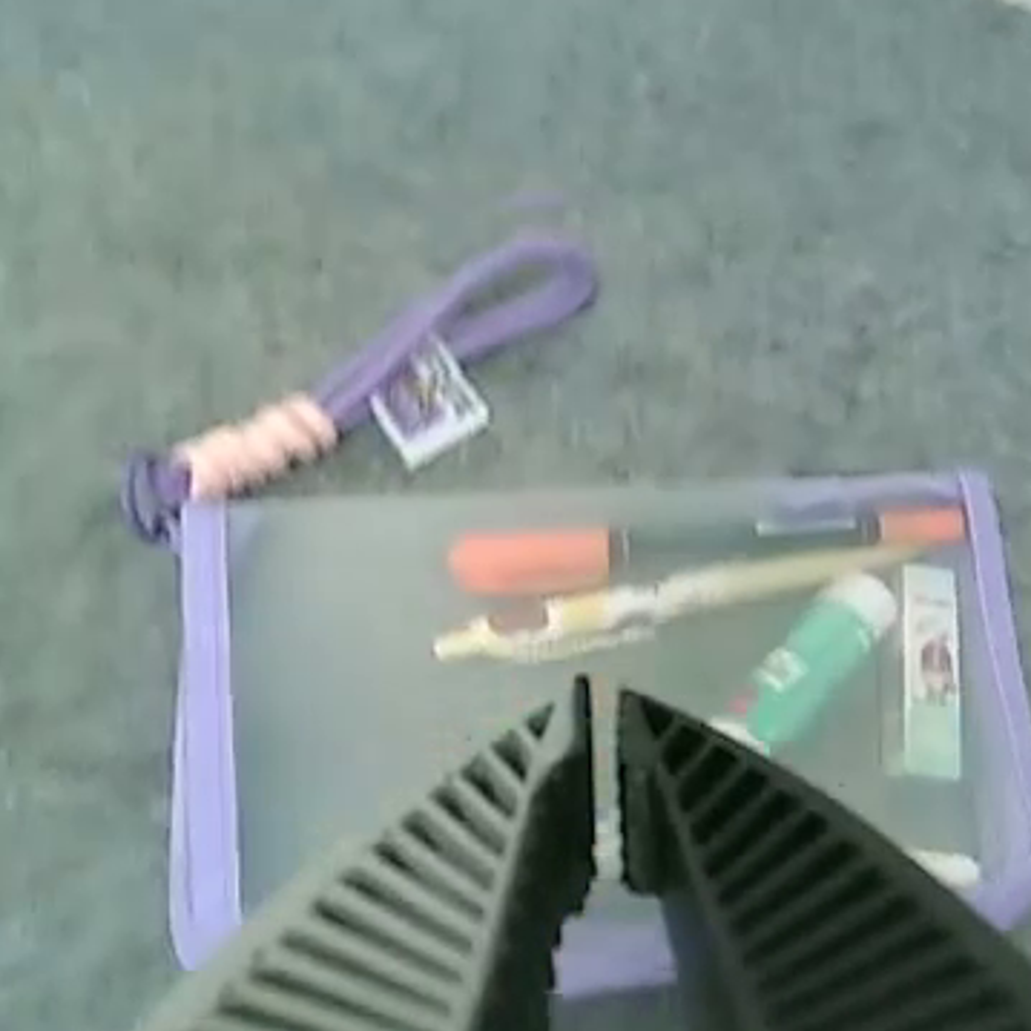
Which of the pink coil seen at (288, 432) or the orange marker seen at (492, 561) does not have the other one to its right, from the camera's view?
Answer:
The orange marker
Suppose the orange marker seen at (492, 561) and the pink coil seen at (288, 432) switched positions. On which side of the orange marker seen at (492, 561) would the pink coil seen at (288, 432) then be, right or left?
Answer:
Right
